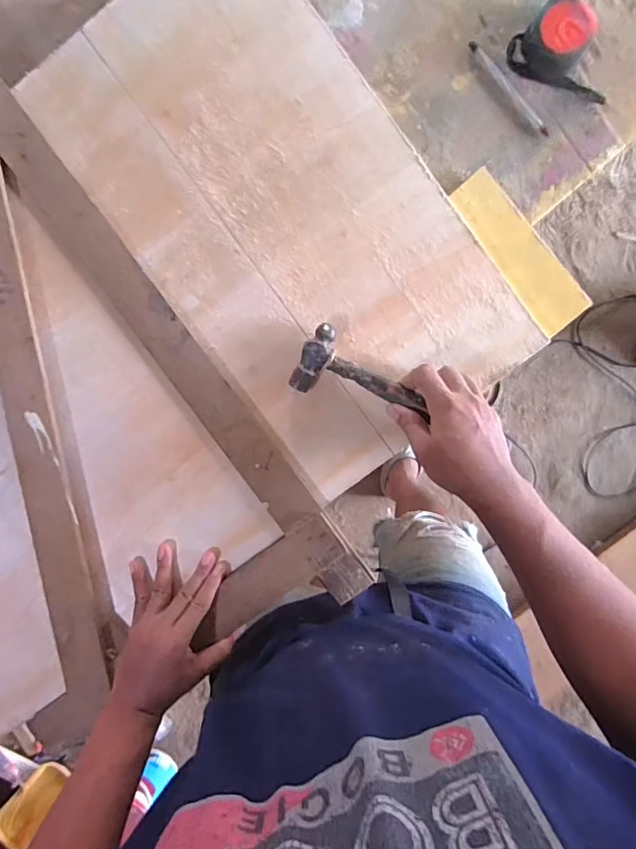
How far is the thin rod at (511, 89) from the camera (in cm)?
52.5
